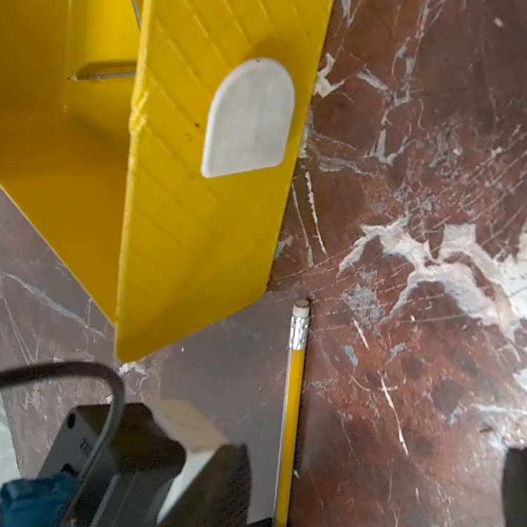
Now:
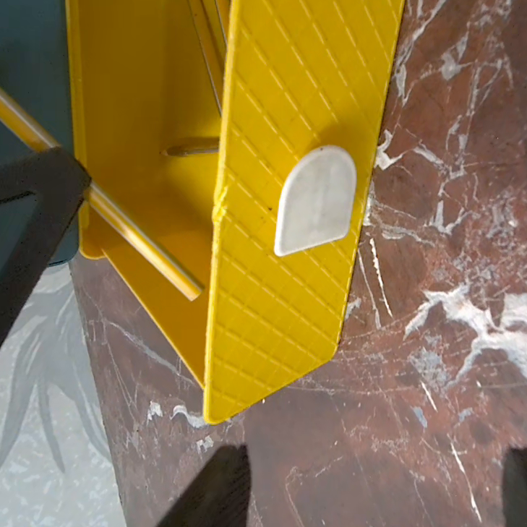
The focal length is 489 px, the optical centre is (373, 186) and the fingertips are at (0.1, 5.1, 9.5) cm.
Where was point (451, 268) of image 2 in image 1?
[390, 200]
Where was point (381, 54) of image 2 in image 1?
out of view
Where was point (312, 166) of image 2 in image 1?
[247, 78]
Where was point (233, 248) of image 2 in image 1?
[153, 165]
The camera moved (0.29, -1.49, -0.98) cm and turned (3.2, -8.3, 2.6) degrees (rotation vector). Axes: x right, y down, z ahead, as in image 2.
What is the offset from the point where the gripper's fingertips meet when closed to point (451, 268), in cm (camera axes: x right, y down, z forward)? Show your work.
Same point in image 1: (390, 200)
Lens distortion: small, but non-square pixels can throw off triangulation
Depth by eye ~ 18.3 cm
Right of the camera ~ 2.9 cm
Down from the camera ~ 2.9 cm
From the fingertips = (right, down, depth) - fingertips = (2.9, 2.9, 18.3) - (0.1, 5.1, 9.5) = (2.8, -2.2, 8.8) cm
Between the fingers? no
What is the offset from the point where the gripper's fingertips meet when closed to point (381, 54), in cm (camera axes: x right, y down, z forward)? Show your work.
Same point in image 1: out of view, so can't triangulate
Depth by eye ~ 18.3 cm
Right of the camera ~ 0.3 cm
Down from the camera ~ -4.6 cm
From the fingertips = (right, down, depth) - fingertips = (0.3, -4.6, 18.3) - (0.1, 5.1, 9.5) = (0.2, -9.7, 8.8) cm
Between the fingers? no
